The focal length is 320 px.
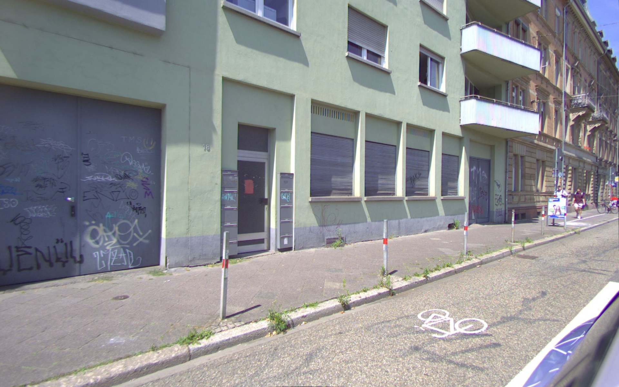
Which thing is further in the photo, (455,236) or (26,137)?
(455,236)

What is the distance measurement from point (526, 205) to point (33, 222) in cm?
2035

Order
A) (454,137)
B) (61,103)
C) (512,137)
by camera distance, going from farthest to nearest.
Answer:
1. (512,137)
2. (454,137)
3. (61,103)

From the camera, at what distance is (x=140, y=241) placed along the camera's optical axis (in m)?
5.61

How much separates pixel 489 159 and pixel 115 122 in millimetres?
15033

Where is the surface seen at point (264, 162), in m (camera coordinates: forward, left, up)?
(7.37, 0.94, 0.61)

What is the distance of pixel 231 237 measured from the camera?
21.1 feet

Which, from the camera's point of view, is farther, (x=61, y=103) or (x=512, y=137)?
(x=512, y=137)

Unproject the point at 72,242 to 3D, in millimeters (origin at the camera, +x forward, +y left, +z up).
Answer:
(5003, 3638, -787)

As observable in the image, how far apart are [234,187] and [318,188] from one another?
248cm

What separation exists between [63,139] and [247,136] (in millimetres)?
3238

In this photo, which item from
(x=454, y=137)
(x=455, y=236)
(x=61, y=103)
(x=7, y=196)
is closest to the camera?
(x=7, y=196)

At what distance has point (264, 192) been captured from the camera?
7.30 meters

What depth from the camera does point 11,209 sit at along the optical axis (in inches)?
179

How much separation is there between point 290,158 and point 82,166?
403cm

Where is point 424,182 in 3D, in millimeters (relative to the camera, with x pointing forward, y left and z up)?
(11328, -4208, 256)

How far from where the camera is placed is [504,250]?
7.88 m

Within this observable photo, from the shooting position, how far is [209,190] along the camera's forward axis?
20.1 ft

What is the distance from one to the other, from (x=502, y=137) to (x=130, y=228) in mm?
15994

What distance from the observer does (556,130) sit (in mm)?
21097

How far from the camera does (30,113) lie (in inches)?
184

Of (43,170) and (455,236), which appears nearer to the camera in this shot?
(43,170)

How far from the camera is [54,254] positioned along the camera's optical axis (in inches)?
191
